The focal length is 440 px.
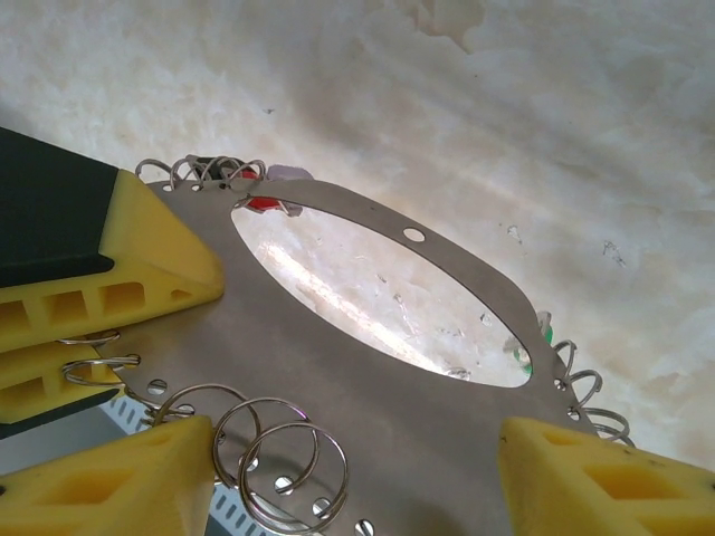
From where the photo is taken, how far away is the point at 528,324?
0.521 ft

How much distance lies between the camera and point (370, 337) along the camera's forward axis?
0.966 ft

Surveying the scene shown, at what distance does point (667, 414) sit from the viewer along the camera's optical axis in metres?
0.239

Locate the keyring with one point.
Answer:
[344, 474]

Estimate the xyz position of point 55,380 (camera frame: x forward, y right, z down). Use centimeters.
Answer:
(11.0, -7.7, 2.7)

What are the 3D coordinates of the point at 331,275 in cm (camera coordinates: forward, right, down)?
(29.7, -1.8, 0.2)

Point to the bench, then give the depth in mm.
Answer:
[525, 102], 241 mm

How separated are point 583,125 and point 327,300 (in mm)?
185

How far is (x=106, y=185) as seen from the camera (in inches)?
4.40

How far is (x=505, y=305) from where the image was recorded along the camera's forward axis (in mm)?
164

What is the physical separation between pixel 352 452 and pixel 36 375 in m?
0.078

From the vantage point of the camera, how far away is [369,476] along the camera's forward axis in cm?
10.4

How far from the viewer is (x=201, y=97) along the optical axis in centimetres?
31.3

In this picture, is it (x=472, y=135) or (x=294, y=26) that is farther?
(x=294, y=26)

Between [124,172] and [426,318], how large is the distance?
0.201m

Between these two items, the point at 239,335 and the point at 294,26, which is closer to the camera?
the point at 239,335

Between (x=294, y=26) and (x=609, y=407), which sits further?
(x=294, y=26)

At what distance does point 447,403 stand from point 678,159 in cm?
19.3

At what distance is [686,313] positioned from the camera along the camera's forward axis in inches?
9.02
